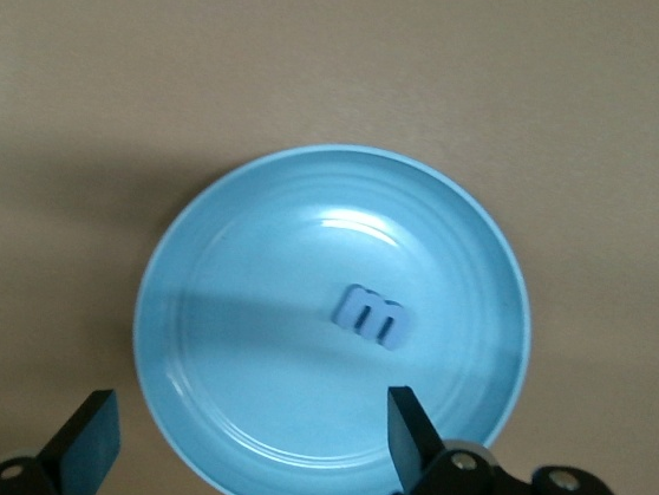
The light blue plate located at [210, 297]: how far in front of the fingers, along the direction the hand points in metres?
About 0.078 m along the axis.
Relative to the claw's center line in the wrist camera, how far up or down is the light blue plate located at [210, 297] in metres?
About 0.014 m up.
Does the light blue plate located at [210, 297] sit on the left-hand side of the gripper in this picture? True or false?
True.
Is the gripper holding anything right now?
No, nothing between its jaws.
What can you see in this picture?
I can see a plate with a small letter m on it, a plain tan surface, and the dark jaws of the gripper.
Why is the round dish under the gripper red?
The round dish isn't red; it's light blue.
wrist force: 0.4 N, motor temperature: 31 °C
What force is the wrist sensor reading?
The wrist force reading is 0.4 N.
